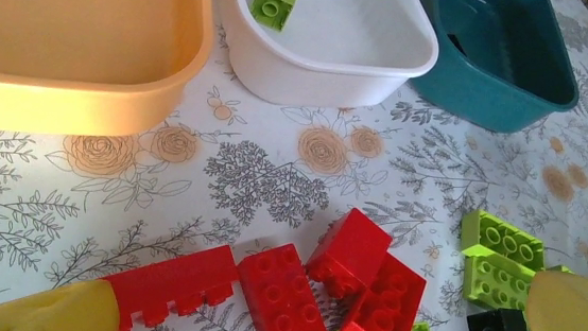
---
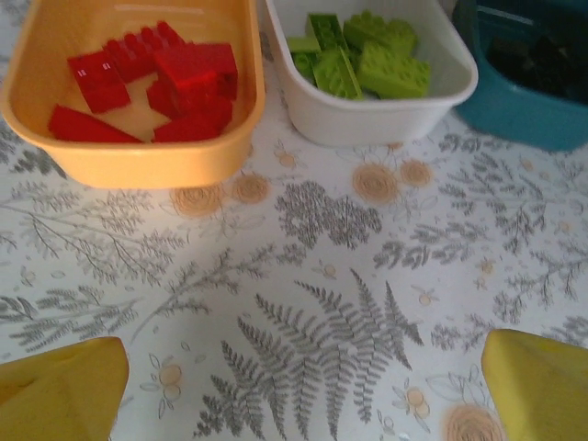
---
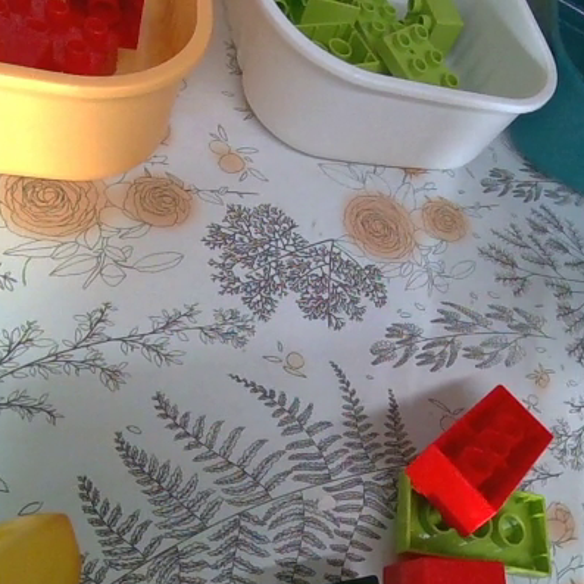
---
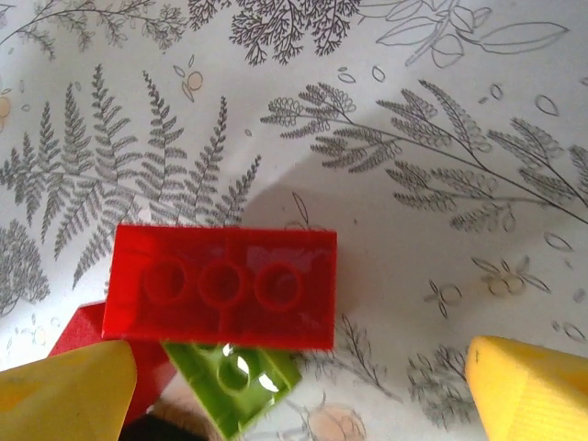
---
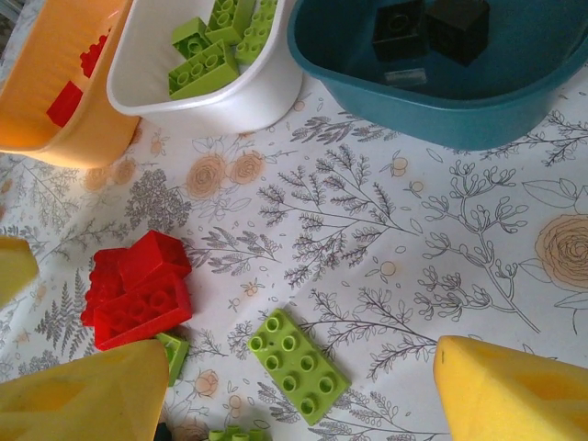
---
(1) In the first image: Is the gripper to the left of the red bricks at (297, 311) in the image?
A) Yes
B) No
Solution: B
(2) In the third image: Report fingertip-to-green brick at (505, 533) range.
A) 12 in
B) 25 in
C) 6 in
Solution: C
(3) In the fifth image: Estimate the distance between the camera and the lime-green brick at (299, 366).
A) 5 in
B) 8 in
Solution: B
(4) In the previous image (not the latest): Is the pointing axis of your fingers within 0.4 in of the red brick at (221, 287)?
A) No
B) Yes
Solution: A
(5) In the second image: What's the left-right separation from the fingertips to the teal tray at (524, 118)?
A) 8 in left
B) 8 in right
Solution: B
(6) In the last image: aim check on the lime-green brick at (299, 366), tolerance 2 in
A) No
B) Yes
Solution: A
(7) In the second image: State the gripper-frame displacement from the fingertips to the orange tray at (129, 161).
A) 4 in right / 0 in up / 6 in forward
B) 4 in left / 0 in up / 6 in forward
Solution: B
